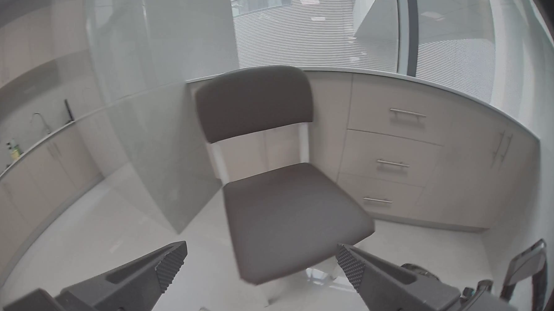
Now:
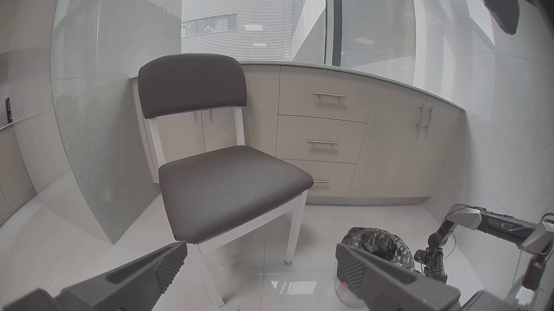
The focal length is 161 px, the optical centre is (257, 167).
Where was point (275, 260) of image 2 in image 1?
[322, 273]
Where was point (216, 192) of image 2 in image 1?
[278, 236]
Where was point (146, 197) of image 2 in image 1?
[208, 192]
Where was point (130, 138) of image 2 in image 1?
[193, 142]
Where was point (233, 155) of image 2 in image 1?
[295, 179]
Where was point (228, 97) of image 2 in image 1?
[293, 115]
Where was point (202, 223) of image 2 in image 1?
[264, 272]
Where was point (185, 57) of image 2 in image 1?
[246, 73]
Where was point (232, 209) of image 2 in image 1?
[292, 261]
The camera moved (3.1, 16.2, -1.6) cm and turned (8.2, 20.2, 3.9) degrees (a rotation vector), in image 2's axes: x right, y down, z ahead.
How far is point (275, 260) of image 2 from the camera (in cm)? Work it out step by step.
In image 1: (322, 273)
Lens distortion: too large to triangulate
Depth by eye ≈ 65.5 cm
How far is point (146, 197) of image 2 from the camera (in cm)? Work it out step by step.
In image 1: (208, 192)
Lens distortion: too large to triangulate
Depth by eye ≈ 89.1 cm
